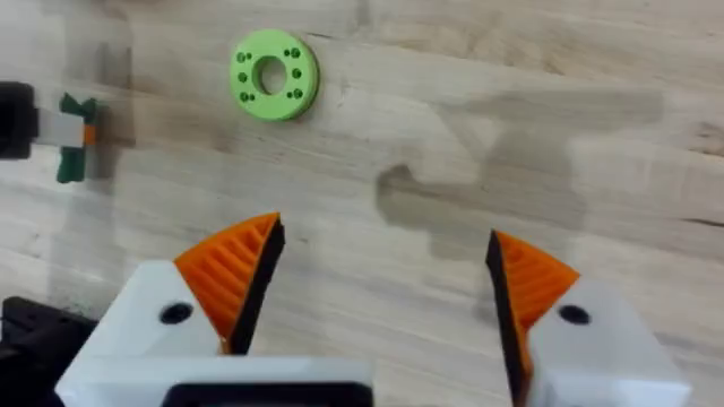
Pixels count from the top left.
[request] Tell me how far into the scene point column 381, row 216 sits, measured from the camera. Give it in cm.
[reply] 43.1 cm
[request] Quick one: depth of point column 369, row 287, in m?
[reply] 0.444 m
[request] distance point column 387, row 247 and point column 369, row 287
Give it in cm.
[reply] 5.0 cm
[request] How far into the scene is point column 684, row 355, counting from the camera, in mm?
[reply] 391 mm
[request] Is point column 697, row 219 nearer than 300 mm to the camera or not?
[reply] No
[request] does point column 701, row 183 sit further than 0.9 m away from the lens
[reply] No
